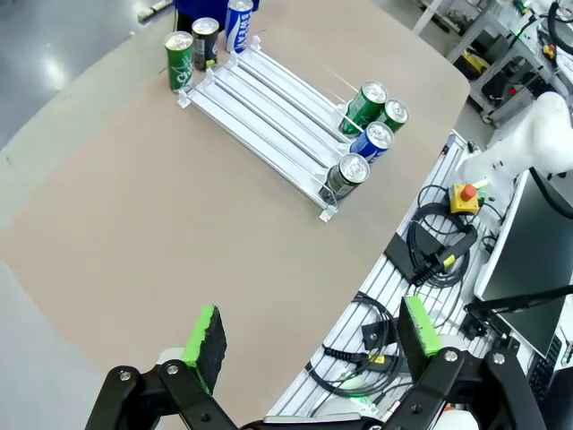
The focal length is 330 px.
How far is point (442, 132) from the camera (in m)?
0.74
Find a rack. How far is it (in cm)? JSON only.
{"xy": [275, 114], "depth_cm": 63.8}
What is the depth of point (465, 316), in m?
0.77
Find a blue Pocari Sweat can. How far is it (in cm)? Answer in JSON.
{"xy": [377, 139], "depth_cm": 50.8}
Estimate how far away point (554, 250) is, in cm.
83.9
